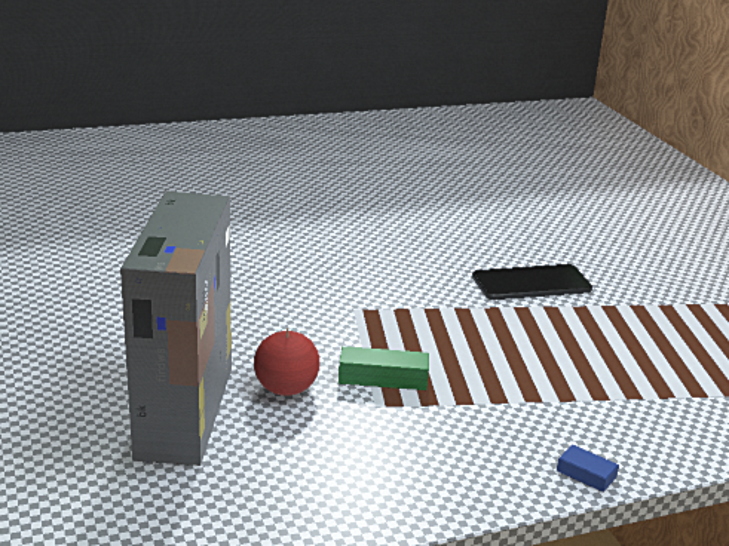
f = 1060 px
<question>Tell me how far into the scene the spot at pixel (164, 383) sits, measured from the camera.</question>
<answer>That's 95.8 centimeters.</answer>
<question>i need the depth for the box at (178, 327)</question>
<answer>Around 93.0 centimeters.</answer>
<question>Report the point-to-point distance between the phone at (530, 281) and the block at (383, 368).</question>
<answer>Estimated: 31.3 centimeters.</answer>
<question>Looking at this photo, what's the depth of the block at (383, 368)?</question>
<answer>Looks like 111.9 centimeters.</answer>
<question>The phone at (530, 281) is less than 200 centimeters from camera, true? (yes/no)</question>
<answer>Yes.</answer>
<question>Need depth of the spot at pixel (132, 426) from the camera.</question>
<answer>Depth: 98.2 centimeters.</answer>
